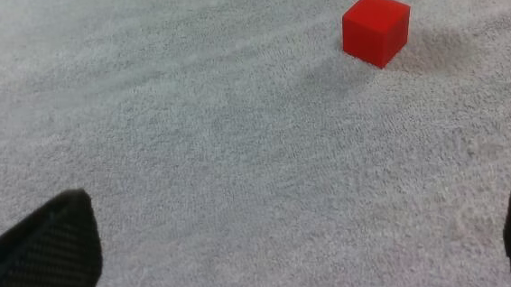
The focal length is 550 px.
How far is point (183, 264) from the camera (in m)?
0.339
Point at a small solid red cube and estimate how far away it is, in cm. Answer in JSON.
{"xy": [376, 23], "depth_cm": 41.3}
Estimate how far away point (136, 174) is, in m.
0.390
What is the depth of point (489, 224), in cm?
33.2
